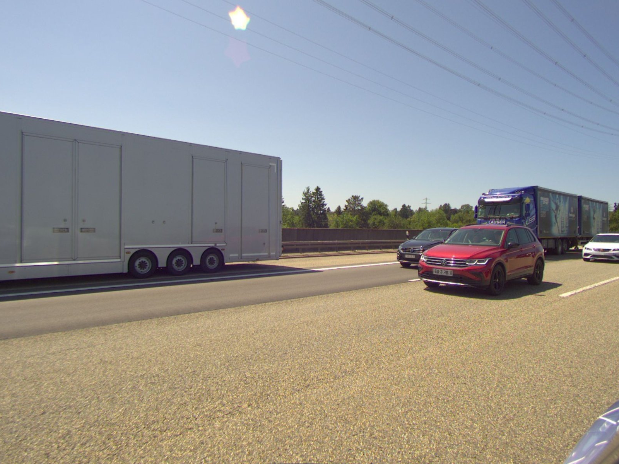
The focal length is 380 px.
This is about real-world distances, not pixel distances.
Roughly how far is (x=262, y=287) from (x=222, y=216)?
13.3ft

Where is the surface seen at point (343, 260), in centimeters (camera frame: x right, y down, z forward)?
(153, 125, 1733)

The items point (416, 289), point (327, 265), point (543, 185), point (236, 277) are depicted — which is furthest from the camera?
point (543, 185)

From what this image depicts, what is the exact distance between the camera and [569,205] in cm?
2505

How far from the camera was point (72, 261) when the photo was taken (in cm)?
983

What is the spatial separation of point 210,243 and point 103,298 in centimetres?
487

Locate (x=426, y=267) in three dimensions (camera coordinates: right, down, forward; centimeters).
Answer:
(286, 84, 943)

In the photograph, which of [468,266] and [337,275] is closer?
[468,266]

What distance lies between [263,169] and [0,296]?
8343 millimetres

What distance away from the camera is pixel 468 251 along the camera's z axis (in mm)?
8958

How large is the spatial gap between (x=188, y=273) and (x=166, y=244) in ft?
3.76

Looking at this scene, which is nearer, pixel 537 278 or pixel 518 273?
pixel 518 273

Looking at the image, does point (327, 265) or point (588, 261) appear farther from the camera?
point (588, 261)

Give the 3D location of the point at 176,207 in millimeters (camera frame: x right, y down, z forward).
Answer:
(-4070, -722, 11683)

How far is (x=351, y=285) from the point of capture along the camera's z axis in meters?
9.92

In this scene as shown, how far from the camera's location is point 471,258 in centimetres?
876

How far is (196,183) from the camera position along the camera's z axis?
1212 cm

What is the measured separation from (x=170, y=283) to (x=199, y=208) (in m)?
2.90

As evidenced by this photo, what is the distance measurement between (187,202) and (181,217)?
479 mm

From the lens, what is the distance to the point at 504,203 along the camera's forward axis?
74.6 feet

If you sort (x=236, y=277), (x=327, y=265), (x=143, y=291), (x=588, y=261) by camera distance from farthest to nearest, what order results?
(x=588, y=261), (x=327, y=265), (x=236, y=277), (x=143, y=291)

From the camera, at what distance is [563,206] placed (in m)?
24.3

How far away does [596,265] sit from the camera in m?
16.2
